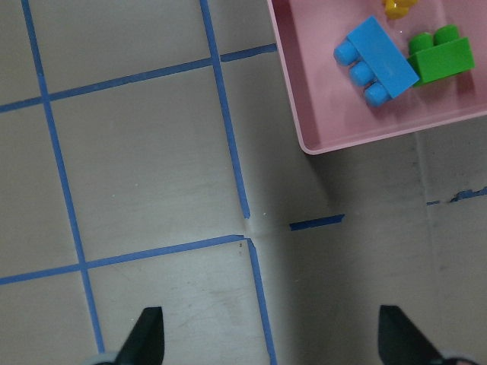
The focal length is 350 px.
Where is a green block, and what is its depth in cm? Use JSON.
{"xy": [445, 56], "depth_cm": 42.0}
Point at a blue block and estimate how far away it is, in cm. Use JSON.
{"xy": [367, 45], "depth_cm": 42.3}
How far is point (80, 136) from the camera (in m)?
0.485
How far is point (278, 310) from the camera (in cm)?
48.8
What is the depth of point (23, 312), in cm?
50.8
